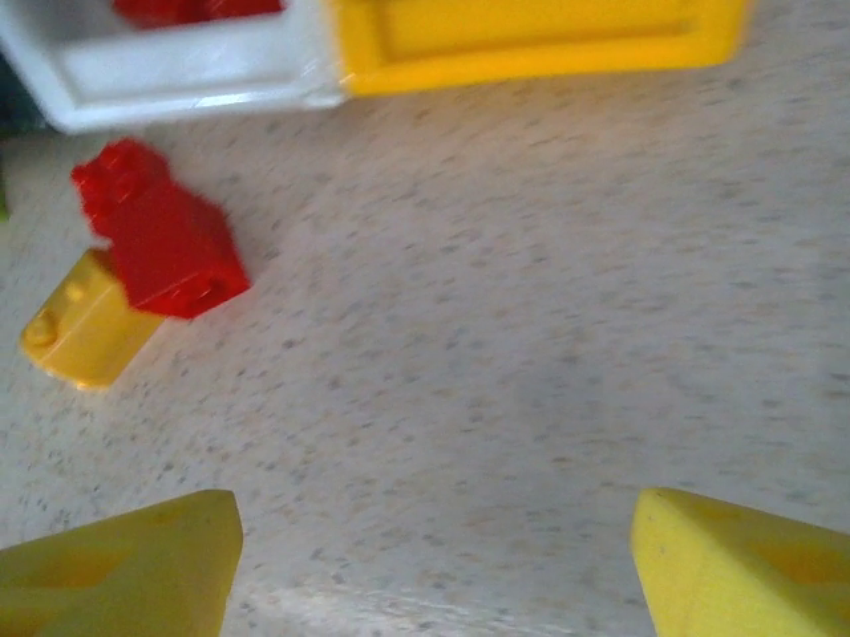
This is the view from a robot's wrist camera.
**How far do the fingertips need to slide left or right to match up with the yellow bin near x=403, y=45?**
Left: 9 mm

**how far is the red lego near x=178, y=266 off the gripper centerline, left or right?**
Left: 88 mm

**What's the approach distance from the fingertips to the red lego near x=178, y=266?**
Approximately 101 mm

**Estimate how much forward motion is left before the fingertips come level with the yellow bin near x=403, y=45.**
Approximately 113 mm

